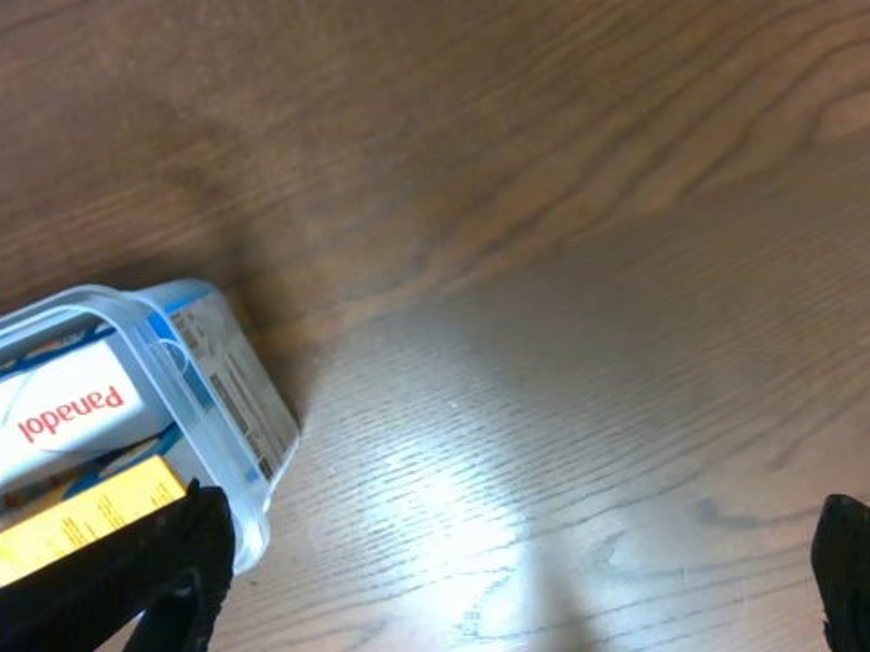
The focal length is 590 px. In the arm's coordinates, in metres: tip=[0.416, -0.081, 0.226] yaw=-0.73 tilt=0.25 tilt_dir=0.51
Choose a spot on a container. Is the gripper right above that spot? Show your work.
Container: at (174, 323)
Spot straight below the gripper: (489, 302)
Offset right in the picture ≈ -0.137 m
Offset up in the picture ≈ 0.002 m
Picture right, in the arm's axes = (cos(yaw), sin(yaw)) = (cos(-0.73), sin(-0.73)) = (0.745, -0.667)
Picture up, in the arm's axes = (-sin(yaw), cos(yaw)) = (0.667, 0.745)
Move = offset right · picture right + offset up · picture up = -0.137 · (0.745, -0.667) + 0.002 · (0.667, 0.745) = (-0.101, 0.093) m
Goal = tip + move = (0.416, -0.081) + (-0.101, 0.093) = (0.315, 0.012) m
Length of the move = √((-0.101)² + 0.093²) = 0.137 m
Lined up (within 0.02 m)? 0.137 ≥ 0.02, so no
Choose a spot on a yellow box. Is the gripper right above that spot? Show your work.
Yellow box: at (142, 488)
Spot straight below the gripper: (489, 302)
Offset right in the picture ≈ -0.150 m
Offset up in the picture ≈ -0.065 m
Picture right, in the arm's axes = (cos(yaw), sin(yaw)) = (cos(-0.73), sin(-0.73)) = (0.745, -0.667)
Picture up, in the arm's axes = (-sin(yaw), cos(yaw)) = (0.667, 0.745)
Move = offset right · picture right + offset up · picture up = -0.150 · (0.745, -0.667) + (-0.065) · (0.667, 0.745) = (-0.155, 0.052) m
Goal = tip + move = (0.416, -0.081) + (-0.155, 0.052) = (0.261, -0.029) m
Length of the move = √((-0.155)² + 0.052²) = 0.163 m
Lined up (within 0.02 m)? 0.163 ≥ 0.02, so no
